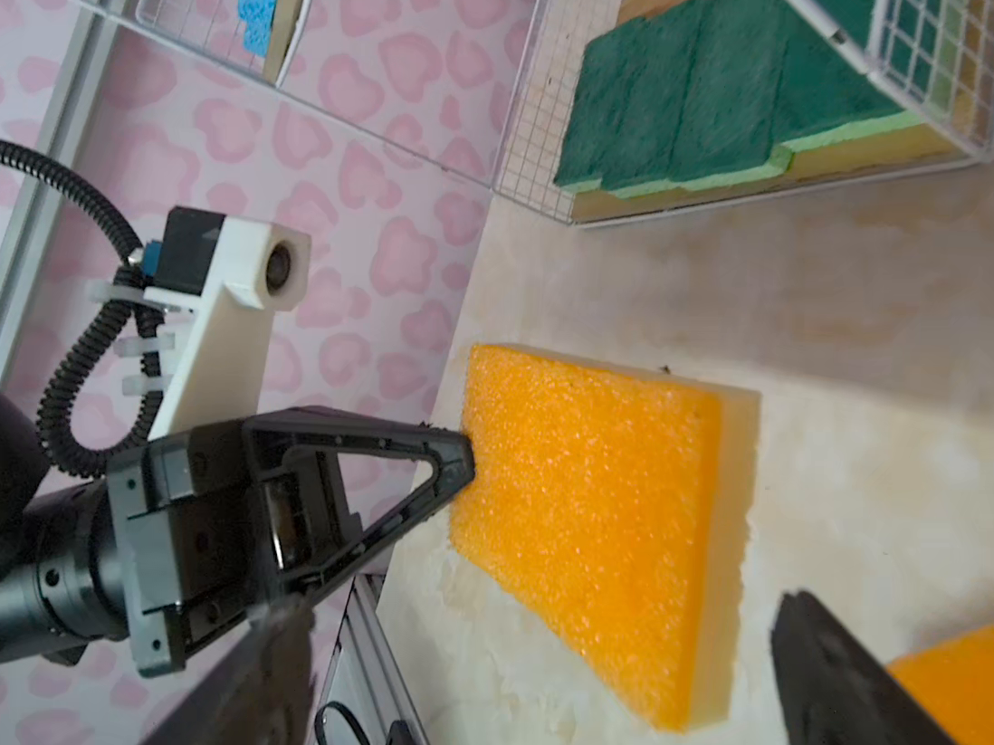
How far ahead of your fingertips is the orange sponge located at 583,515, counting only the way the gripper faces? 6.1 centimeters.
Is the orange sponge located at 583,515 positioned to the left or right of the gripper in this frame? Right.
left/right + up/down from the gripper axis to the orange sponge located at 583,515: Right: 1.4 centimeters, then down: 4.2 centimeters.
